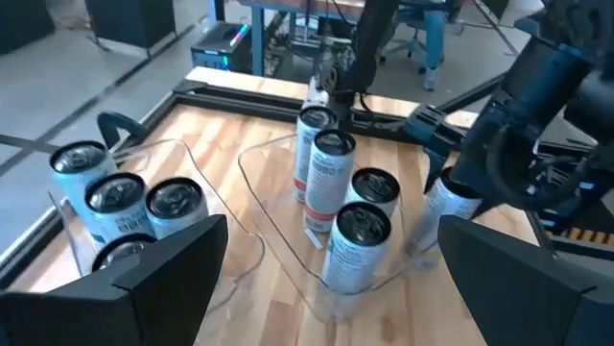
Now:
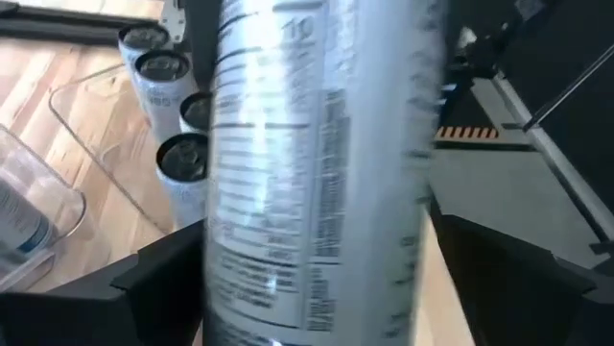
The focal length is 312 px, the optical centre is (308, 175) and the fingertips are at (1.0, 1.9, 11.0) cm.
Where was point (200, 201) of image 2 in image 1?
[364, 264]
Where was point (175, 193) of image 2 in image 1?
[345, 252]
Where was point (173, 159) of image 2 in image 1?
[349, 222]
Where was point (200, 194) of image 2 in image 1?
[368, 258]
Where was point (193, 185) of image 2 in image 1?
[366, 248]
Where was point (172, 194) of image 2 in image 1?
[342, 252]
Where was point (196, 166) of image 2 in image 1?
[368, 232]
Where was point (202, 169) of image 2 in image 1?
[376, 238]
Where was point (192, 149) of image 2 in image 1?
[365, 218]
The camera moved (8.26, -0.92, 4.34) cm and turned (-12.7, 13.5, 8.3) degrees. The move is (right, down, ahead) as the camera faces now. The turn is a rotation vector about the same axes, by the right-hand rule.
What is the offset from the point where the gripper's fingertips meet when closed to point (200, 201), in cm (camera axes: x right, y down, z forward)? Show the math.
Same point in image 1: (364, 264)
Lens distortion: small
Without the rotation = (364, 264) rotated by (12.7, -13.5, -8.3) degrees = (296, 188)
Parallax in x = 296 - 200 = 96 px
Pixels from centre = 296 - 308 = -12 px
Depth = (focal length × move right - pixels from centre × move ahead) / parallax = (312 × 8.26 - (-12) × 4.34) / 96 = (2577.12 - (-52.08)) / 96 = 2629.2 / 96 = 27.4 cm
Right of the camera = (x - centre x) × depth / focal length = (200 - 308) × 27.4 / 312 = -9.5 cm
Down from the camera = (y - centre y) × depth / focal length = (201 - 175) × 27.4 / 312 = 2.3 cm
Offset = (right, down, depth) - fingertips = (-9.5, 2.3, 27.4) - (1.0, 1.9, 11.0) = (-10.5, 0.4, 16.4) cm
Between the fingers? no
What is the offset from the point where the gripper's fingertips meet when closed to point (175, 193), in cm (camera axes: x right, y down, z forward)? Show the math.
Same point in image 1: (345, 252)
Lens distortion: small
Without the rotation = (345, 252) rotated by (12.7, -13.5, -8.3) degrees = (277, 181)
Parallax in x = 277 - 175 = 102 px
Pixels from centre = 277 - 308 = -31 px
Depth = (focal length × move right - pixels from centre × move ahead) / parallax = (312 × 8.26 - (-31) × 4.34) / 102 = (2577.12 - (-134.54)) / 102 = 2711.66 / 102 = 26.6 cm
Right of the camera = (x - centre x) × depth / focal length = (175 - 308) × 26.6 / 312 = -11.3 cm
Down from the camera = (y - centre y) × depth / focal length = (193 - 175) × 26.6 / 312 = 1.5 cm
Offset = (right, down, depth) - fingertips = (-11.3, 1.5, 26.6) - (1.0, 1.9, 11.0) = (-12.3, -0.4, 15.6) cm
Between the fingers? no
